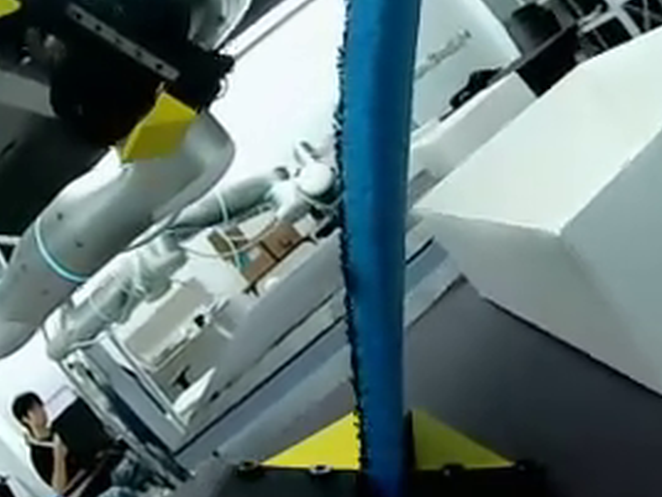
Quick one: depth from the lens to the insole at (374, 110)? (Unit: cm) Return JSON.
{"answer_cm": 6.5}
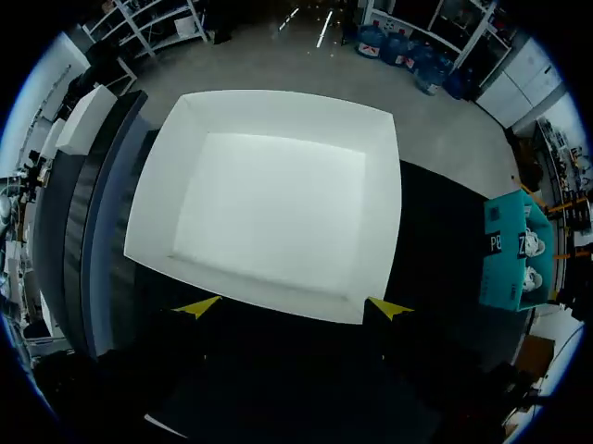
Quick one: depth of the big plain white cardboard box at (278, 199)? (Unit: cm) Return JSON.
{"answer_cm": 36.6}
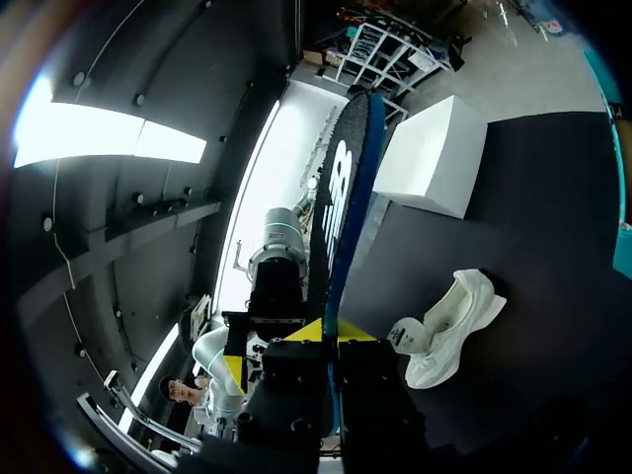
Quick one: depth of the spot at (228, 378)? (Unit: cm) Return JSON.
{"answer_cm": 44.0}
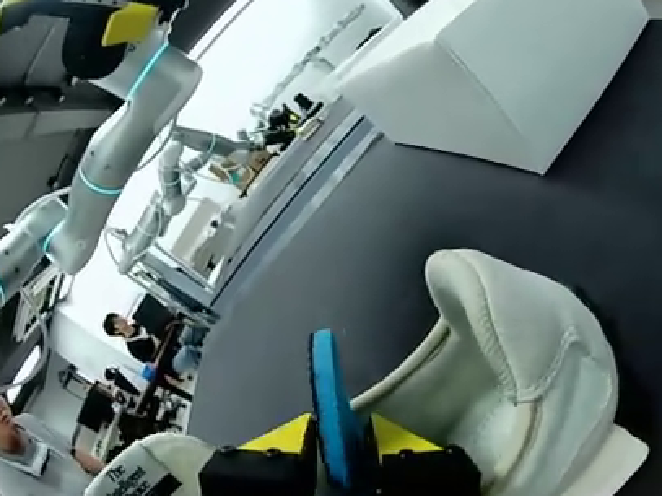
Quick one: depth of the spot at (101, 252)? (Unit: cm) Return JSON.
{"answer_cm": 436.8}
